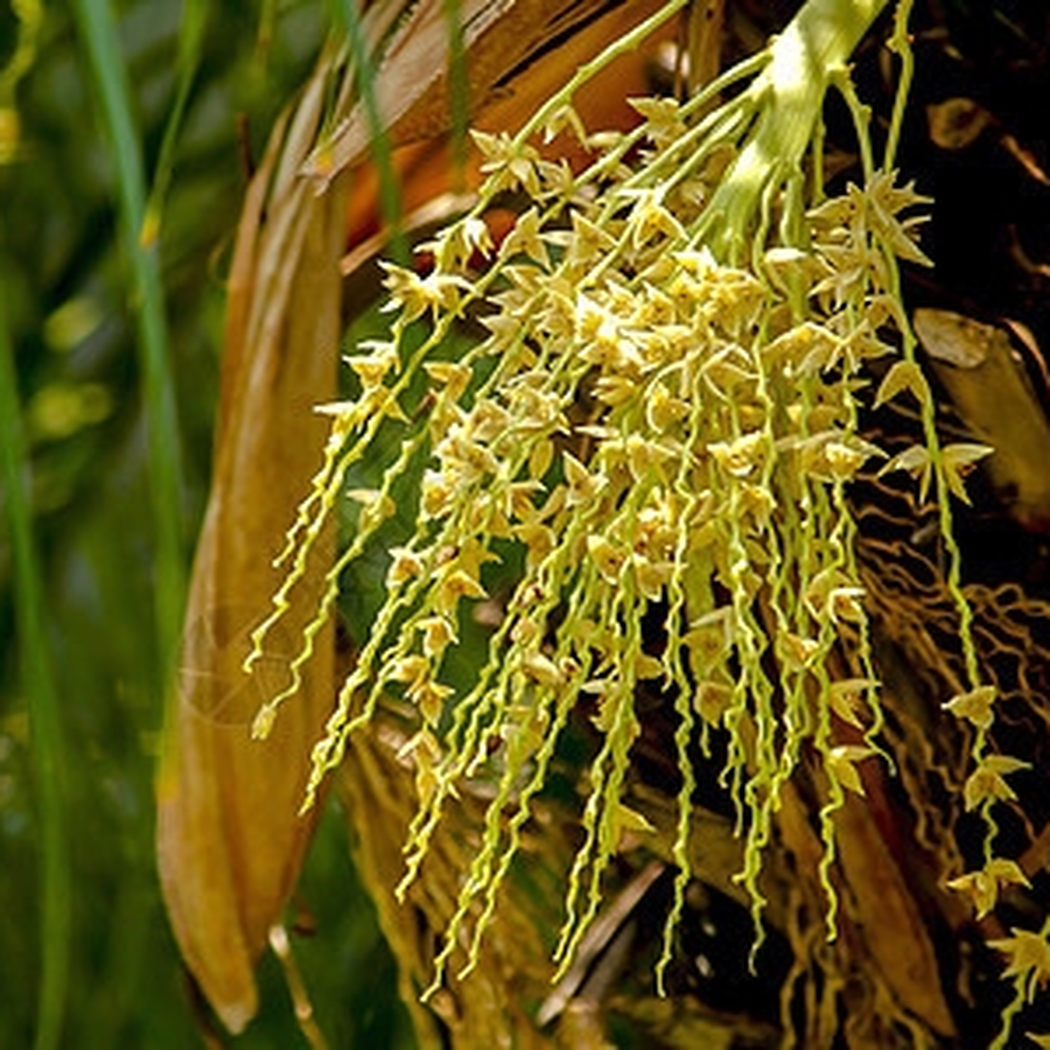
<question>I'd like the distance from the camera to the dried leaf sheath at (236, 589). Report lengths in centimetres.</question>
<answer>The dried leaf sheath at (236, 589) sits about 49.8 cm away.</answer>
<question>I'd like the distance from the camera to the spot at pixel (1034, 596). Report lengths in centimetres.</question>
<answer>The spot at pixel (1034, 596) sits about 48.9 cm away.</answer>
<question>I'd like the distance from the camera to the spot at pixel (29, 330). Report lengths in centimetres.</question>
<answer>The spot at pixel (29, 330) sits about 62.1 cm away.</answer>
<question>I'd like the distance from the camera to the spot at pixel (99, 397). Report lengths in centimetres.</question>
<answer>The spot at pixel (99, 397) sits about 61.9 cm away.</answer>
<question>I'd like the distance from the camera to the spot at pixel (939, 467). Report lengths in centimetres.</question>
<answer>The spot at pixel (939, 467) sits about 39.8 cm away.</answer>
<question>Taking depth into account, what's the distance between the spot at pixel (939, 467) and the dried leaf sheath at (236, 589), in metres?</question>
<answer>Estimated: 0.153 m.</answer>
